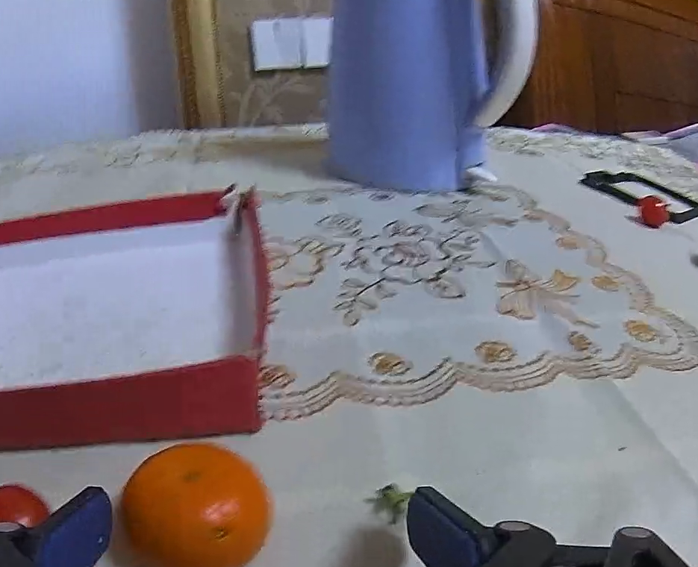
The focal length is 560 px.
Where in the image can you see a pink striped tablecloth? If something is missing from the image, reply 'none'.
none
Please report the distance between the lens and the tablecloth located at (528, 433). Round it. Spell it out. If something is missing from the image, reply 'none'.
Twenty-one centimetres
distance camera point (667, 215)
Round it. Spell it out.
Forty-three centimetres
